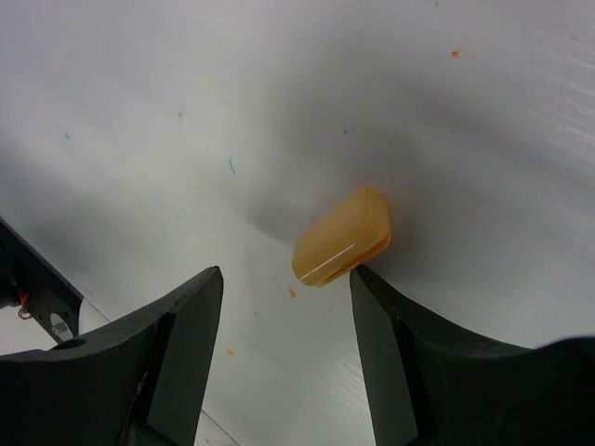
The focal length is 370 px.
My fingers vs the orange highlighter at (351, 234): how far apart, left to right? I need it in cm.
right: 2.3
